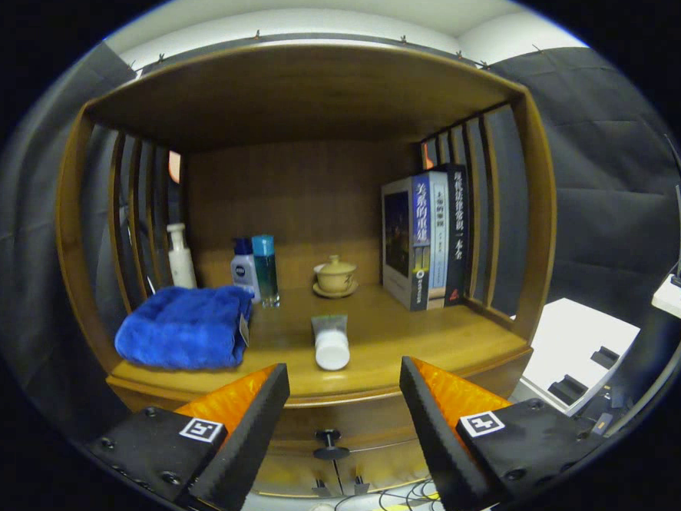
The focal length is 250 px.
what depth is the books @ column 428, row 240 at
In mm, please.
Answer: Looks like 373 mm.
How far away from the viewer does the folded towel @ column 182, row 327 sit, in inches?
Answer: About 9.5 in.
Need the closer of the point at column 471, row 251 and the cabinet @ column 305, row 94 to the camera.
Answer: The cabinet @ column 305, row 94 is closest.
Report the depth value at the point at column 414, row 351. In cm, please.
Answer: Somewhere near 27.1 cm.
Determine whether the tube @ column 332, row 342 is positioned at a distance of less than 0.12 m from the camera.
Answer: Nope.
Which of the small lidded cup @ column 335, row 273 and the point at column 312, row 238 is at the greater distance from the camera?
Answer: The point at column 312, row 238 is further away.
